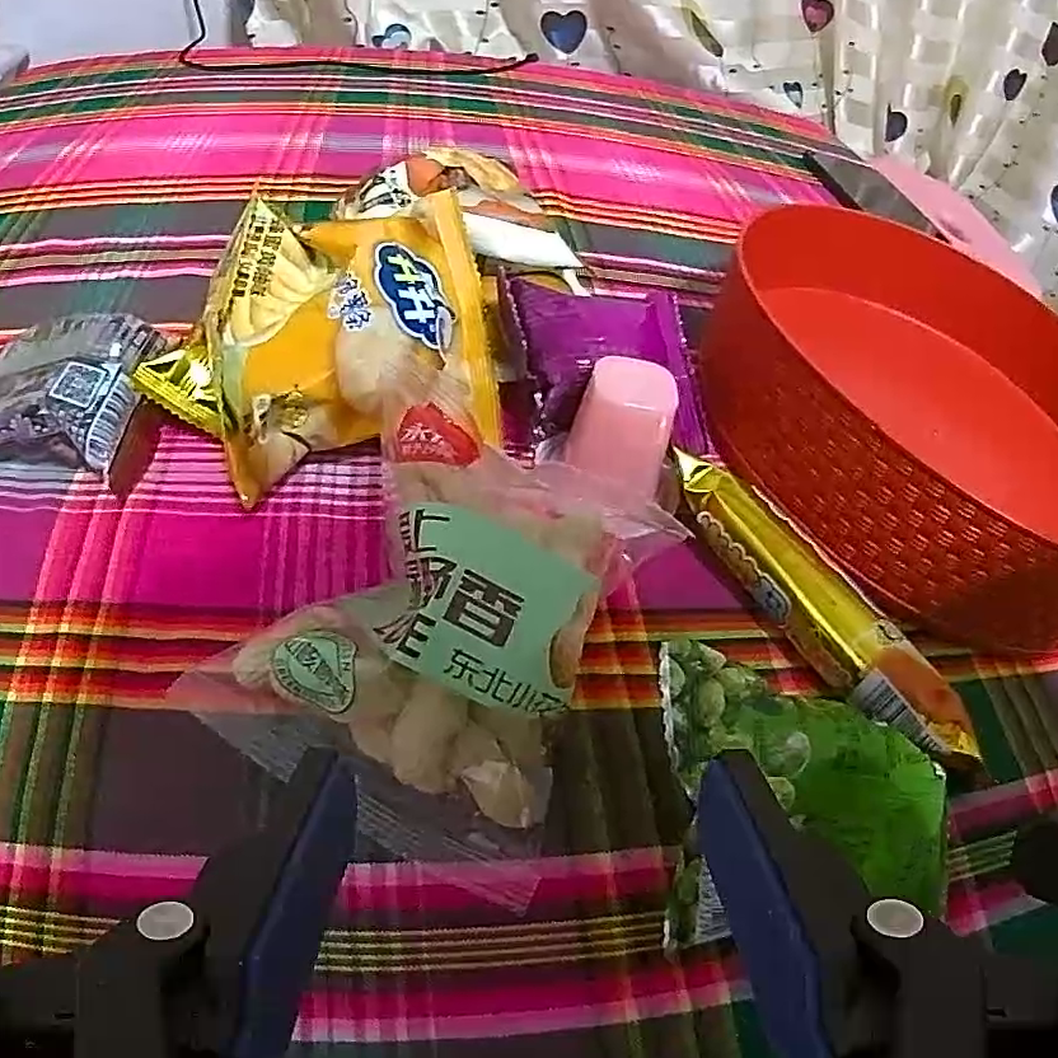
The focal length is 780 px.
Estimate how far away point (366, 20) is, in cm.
57.2
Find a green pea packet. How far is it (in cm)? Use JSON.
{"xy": [845, 773], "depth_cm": 14.7}
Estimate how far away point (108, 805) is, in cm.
15.3
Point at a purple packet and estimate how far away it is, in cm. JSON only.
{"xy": [562, 332], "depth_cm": 23.6}
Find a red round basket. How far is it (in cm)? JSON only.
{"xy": [930, 424], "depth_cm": 29.7}
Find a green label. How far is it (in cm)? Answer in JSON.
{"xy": [485, 613], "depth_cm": 14.5}
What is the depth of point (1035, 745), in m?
0.206
